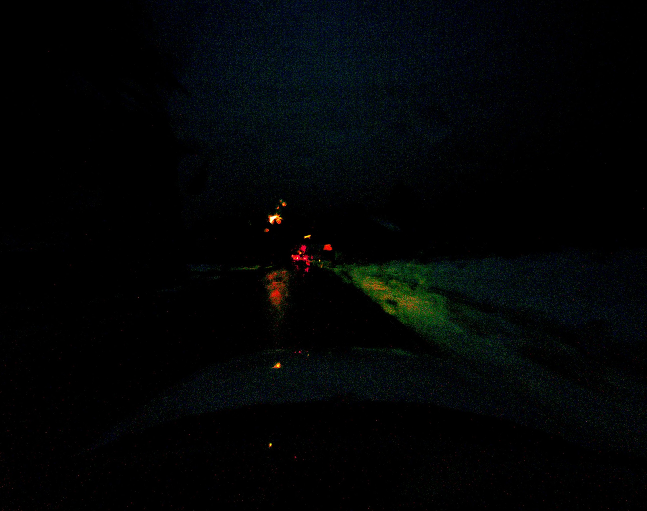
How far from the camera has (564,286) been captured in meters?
7.40

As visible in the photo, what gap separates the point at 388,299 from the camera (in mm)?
7668

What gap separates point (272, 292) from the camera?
10.0 metres

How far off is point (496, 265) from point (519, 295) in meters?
9.73

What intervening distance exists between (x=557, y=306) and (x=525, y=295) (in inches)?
50.3

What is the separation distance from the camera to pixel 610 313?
4583 mm

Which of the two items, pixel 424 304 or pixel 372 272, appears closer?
pixel 424 304

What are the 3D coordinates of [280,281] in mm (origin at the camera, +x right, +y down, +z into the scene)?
(-2750, 1538, 13944)

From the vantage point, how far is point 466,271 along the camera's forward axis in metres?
14.1

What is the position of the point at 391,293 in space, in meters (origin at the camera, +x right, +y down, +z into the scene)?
(2.25, 1.37, 8.64)

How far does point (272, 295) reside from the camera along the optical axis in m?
9.02

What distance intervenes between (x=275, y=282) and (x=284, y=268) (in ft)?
47.3

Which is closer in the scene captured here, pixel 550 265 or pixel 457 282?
pixel 457 282

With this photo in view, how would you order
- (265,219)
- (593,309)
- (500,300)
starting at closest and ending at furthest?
(593,309) < (500,300) < (265,219)

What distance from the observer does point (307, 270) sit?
2322 cm

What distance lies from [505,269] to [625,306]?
9695 millimetres

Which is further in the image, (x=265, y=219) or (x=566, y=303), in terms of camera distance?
(x=265, y=219)

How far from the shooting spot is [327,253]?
31.1 metres

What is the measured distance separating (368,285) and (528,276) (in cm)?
710

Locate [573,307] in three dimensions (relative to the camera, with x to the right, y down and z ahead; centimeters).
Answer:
(526, 112, 518)

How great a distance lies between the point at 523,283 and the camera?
8687mm

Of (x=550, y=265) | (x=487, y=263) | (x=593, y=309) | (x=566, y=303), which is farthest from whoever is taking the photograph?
(x=487, y=263)

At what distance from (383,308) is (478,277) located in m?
6.76
